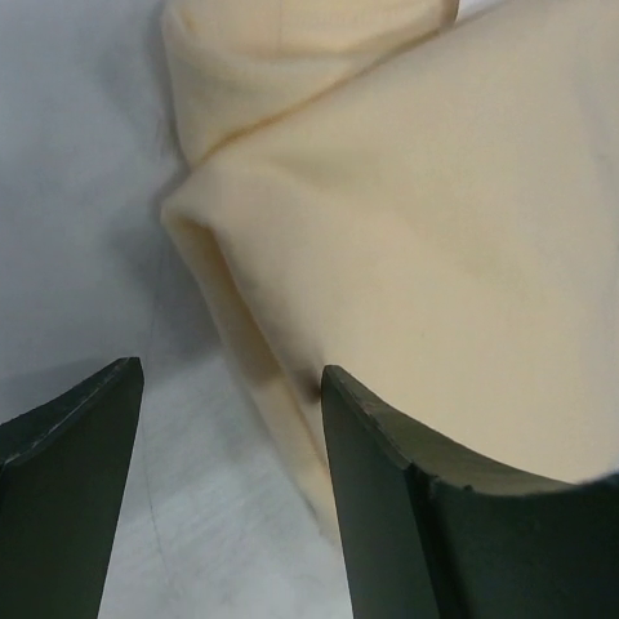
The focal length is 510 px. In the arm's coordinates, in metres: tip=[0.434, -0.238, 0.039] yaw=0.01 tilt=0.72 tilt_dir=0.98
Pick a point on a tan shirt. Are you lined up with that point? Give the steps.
Tan shirt: at (455, 232)
Spot straight below the gripper: (201, 348)
Error right in the image ≈ 0.087 m
Error up in the image ≈ 0.036 m
Image right, in the arm's axes = (cos(yaw), sin(yaw)) = (cos(0.01), sin(0.01)) = (1.000, 0.010)
Image up, in the arm's axes = (-sin(yaw), cos(yaw)) = (-0.010, 1.000)
Move = error right × image right + error up × image up = 0.087 × (1.000, 0.010) + 0.036 × (-0.010, 1.000) = (0.087, 0.037) m
Goal = tip + move = (0.434, -0.238) + (0.087, 0.037) = (0.521, -0.201) m
Length of the move = √(0.087² + 0.037²) = 0.095 m
Lined up (within 0.02 m)? 0.095 ≥ 0.02, so no
